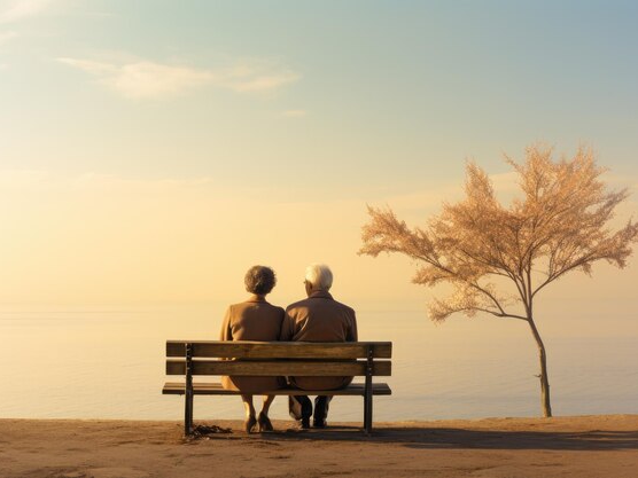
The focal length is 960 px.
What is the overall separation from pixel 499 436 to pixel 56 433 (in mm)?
5706

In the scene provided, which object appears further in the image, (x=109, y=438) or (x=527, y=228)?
(x=527, y=228)

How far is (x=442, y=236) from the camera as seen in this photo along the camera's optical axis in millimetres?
24386

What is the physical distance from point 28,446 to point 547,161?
16534 mm

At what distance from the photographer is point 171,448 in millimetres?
10853

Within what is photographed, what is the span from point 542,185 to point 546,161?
0.63 m

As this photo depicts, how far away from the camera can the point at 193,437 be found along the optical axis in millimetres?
11698

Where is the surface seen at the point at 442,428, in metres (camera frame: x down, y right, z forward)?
(2.66, 1.73, 13.50)

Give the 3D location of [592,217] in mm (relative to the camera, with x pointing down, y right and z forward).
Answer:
(-541, 6794, 23868)

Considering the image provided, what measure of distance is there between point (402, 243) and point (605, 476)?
14950 mm

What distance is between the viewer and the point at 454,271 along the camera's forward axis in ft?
80.8

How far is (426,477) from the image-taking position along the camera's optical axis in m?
9.21

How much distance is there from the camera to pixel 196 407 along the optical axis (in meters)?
64.8

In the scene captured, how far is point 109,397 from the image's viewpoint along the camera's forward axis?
67.6 metres

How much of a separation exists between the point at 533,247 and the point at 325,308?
1307 cm

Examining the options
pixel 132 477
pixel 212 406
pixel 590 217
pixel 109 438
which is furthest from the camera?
pixel 212 406

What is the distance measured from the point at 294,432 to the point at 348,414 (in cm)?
4852

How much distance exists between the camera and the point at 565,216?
23.6 m

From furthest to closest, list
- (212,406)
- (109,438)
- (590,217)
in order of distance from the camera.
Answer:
1. (212,406)
2. (590,217)
3. (109,438)

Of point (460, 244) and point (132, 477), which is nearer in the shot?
point (132, 477)

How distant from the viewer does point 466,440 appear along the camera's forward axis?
466 inches

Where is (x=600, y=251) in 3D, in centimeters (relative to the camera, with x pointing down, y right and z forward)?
(32, 703, 2398)

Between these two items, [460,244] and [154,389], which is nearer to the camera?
[460,244]
